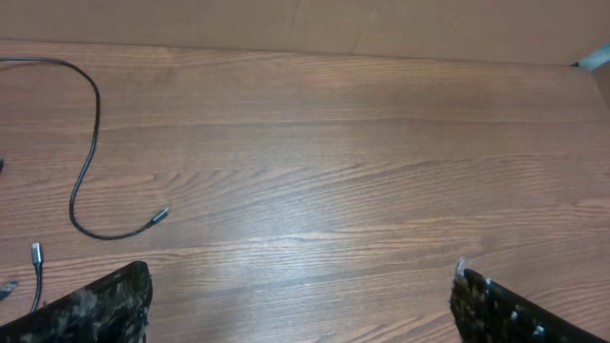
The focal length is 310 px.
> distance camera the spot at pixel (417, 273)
55.5 centimeters.
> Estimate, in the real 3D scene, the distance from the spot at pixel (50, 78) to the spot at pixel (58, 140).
11.6 centimeters.
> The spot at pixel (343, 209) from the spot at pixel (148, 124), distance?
37.1 centimeters.
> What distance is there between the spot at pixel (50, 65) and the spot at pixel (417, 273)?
73.4 centimeters.
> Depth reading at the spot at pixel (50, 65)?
52.0 centimeters.
